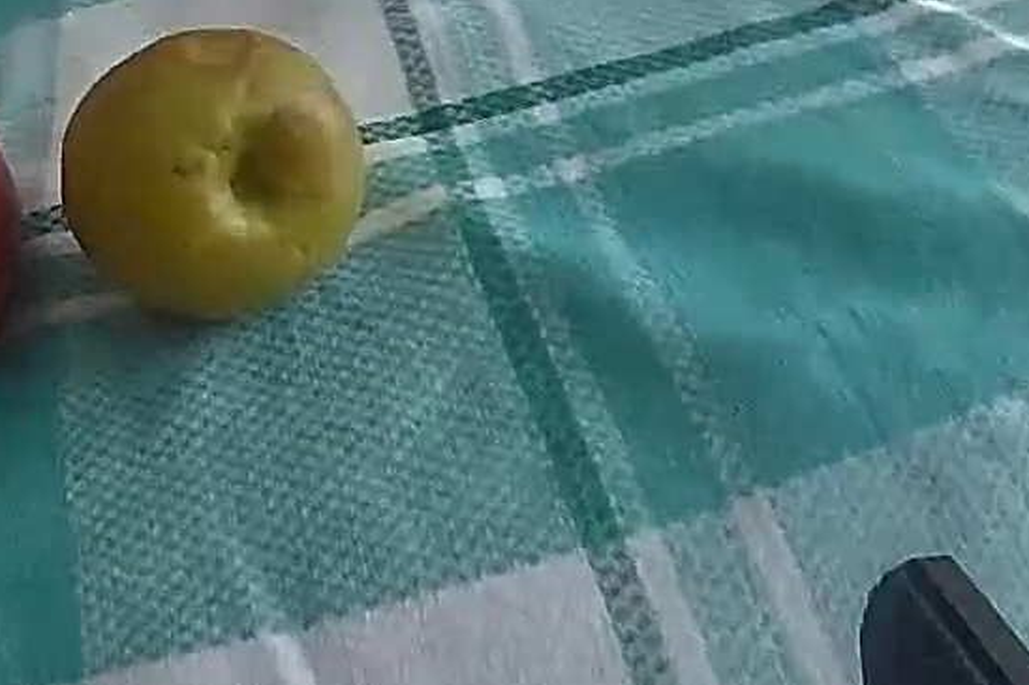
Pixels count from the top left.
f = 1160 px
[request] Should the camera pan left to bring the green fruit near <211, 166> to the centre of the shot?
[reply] Yes.
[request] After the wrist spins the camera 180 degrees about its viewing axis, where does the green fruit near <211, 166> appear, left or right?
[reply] Right.
